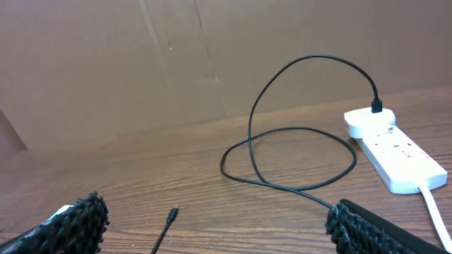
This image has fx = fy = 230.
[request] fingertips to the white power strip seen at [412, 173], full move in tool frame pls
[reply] It's 0.234 metres right, 0.102 metres down and 0.164 metres forward in the gripper's frame.
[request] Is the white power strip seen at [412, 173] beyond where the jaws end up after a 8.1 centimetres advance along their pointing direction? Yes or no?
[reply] yes
